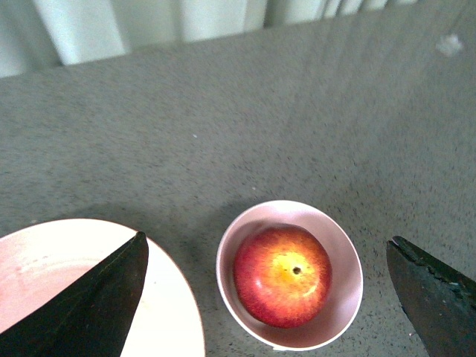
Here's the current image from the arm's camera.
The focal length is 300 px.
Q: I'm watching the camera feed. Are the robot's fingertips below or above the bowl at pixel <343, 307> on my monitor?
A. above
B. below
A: A
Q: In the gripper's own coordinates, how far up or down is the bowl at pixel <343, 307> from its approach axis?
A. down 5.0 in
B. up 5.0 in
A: A
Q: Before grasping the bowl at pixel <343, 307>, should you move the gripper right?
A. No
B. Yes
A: B
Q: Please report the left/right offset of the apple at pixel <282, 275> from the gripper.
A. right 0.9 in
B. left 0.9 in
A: A
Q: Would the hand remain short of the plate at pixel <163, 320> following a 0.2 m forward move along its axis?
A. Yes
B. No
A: B
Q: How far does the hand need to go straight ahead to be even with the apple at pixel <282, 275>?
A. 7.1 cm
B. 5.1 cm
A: A
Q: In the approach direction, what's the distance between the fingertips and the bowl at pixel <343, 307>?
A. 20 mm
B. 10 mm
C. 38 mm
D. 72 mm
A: D
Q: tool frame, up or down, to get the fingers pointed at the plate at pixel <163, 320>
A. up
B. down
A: B
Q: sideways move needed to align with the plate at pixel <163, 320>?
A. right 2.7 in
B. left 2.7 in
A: B
